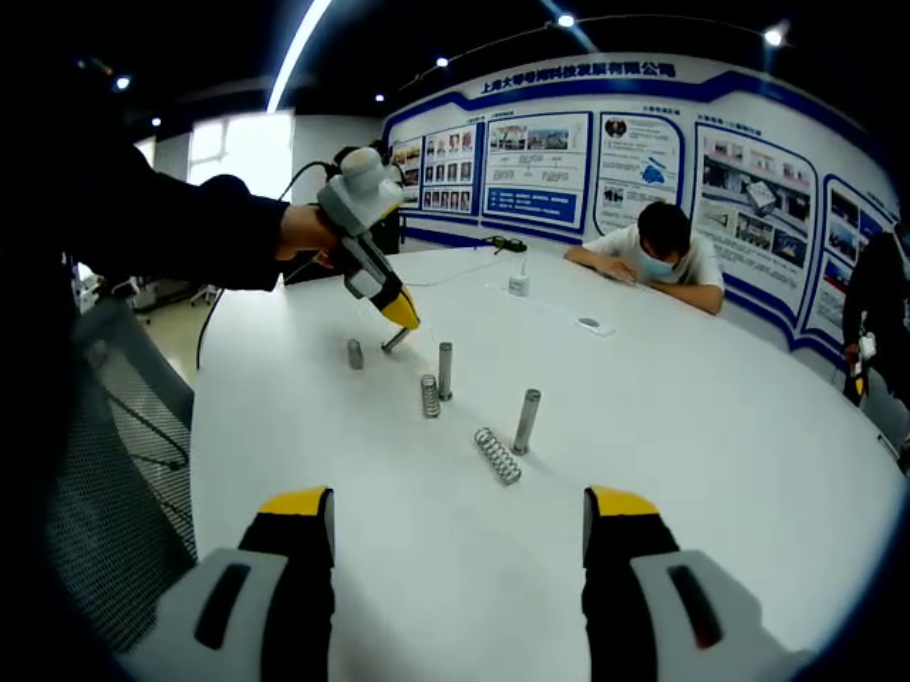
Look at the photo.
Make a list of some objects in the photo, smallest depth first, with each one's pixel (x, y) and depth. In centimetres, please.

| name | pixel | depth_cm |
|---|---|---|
| metal spring | [506, 468] | 20.4 |
| metal pin | [532, 397] | 20.6 |
| metal pin | [445, 348] | 26.4 |
| metal spring | [431, 408] | 26.8 |
| metal pin | [356, 358] | 32.9 |
| small white bottle | [518, 286] | 58.2 |

